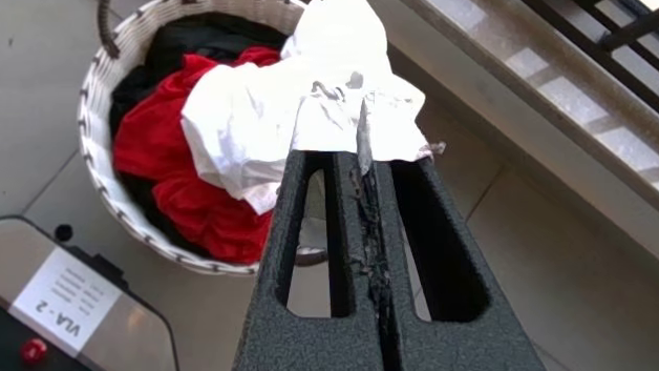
Input: Does pixel [606, 343] sit beyond the 2600 mm mark from the camera?
Output: no
Input: Give the depth of pixel [205, 115] relative to the camera. Use a full sentence.
Output: Pixel [205, 115] appears at a camera distance of 612 mm.
Input: Depth check: which is nearer the camera, pixel [151, 370] or pixel [35, 106]? Use a full sentence.
Output: Of the two, pixel [151, 370] and pixel [35, 106], the one nearest the camera is pixel [151, 370].
Input: I'd like the distance from the camera to pixel [118, 315]. Use a full sentence.
Output: From the viewpoint of this photo, pixel [118, 315] is 768 mm away.
Input: Report the depth value at pixel [585, 338]. Use a full sentence.
Output: Measured from the camera, pixel [585, 338] is 1070 mm away.
Input: What distance separates pixel [205, 115] from pixel [118, 315]? Use a full sentence.
Output: Pixel [118, 315] lies at a distance from pixel [205, 115] of about 292 mm.
